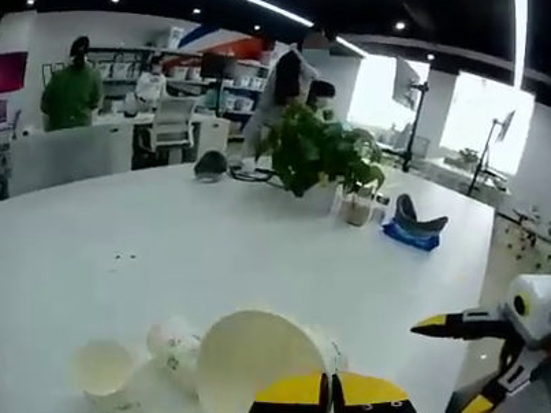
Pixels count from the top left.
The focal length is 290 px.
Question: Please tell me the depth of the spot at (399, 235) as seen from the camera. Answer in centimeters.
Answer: 78.9 cm.

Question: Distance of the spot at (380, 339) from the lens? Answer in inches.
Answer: 16.4 in.

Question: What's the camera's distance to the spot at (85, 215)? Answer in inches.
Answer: 27.0 in.

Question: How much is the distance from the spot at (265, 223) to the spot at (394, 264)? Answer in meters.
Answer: 0.353 m.

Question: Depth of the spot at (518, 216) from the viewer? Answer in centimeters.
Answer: 356.7 cm.

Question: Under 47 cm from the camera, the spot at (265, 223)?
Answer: No.

